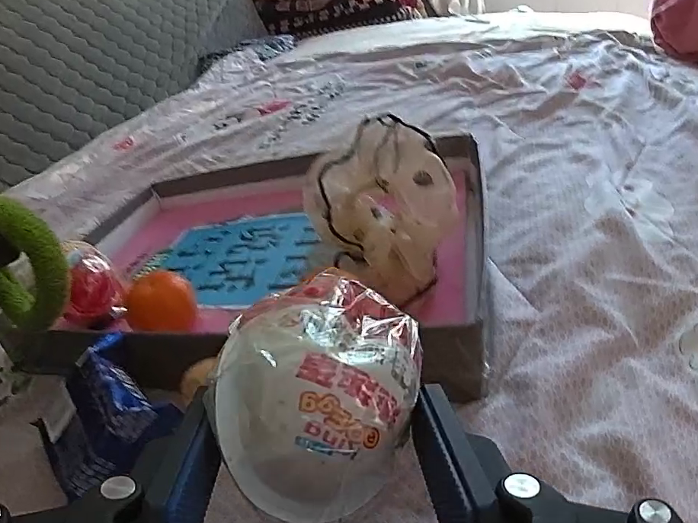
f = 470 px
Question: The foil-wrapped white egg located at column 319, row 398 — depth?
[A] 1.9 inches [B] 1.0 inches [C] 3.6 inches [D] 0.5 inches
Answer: C

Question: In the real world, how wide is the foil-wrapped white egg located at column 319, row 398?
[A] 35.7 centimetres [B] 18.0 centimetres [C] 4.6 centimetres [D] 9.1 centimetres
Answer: C

